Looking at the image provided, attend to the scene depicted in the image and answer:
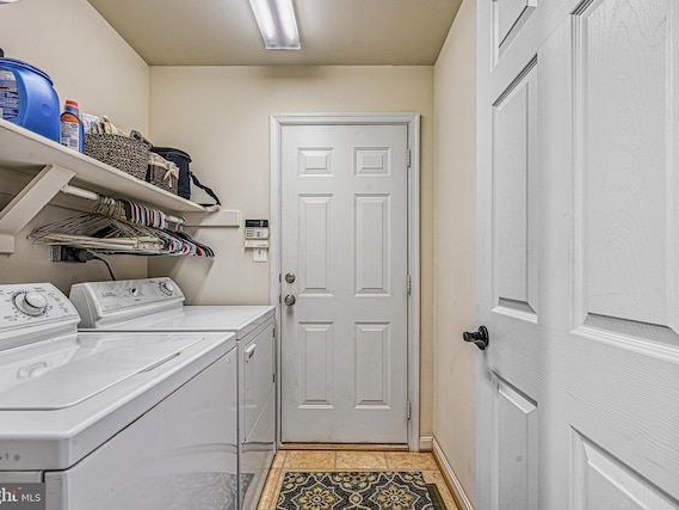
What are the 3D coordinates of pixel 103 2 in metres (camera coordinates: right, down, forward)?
(-1.17, -1.25, 2.08)

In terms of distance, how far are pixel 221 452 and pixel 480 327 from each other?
92 centimetres

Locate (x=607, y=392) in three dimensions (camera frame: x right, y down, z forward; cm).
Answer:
(42, 22, 65)

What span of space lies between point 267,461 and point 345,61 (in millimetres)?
2429

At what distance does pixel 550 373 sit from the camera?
2.68ft

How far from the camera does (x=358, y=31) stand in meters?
2.30

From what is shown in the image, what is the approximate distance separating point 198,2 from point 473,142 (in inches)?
60.0

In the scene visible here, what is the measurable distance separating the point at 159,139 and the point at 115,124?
1.39 ft

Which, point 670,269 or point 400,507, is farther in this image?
point 400,507

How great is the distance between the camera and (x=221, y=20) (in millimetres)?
2224

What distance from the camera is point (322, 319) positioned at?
2695mm

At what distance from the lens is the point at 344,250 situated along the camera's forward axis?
106 inches

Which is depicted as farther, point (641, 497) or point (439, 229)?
point (439, 229)

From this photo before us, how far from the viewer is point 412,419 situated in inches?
104

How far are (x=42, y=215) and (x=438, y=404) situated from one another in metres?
2.29

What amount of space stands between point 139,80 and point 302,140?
3.50ft

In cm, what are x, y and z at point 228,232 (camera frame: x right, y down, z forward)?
(-72, -15, 271)

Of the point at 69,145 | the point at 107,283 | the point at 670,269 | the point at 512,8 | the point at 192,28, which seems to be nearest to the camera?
the point at 670,269

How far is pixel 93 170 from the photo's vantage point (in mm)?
1587

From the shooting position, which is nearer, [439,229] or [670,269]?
[670,269]

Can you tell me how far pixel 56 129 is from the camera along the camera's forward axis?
138cm

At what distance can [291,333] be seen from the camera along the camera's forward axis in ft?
8.82

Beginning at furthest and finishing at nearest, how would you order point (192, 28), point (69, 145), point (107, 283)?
point (192, 28), point (107, 283), point (69, 145)
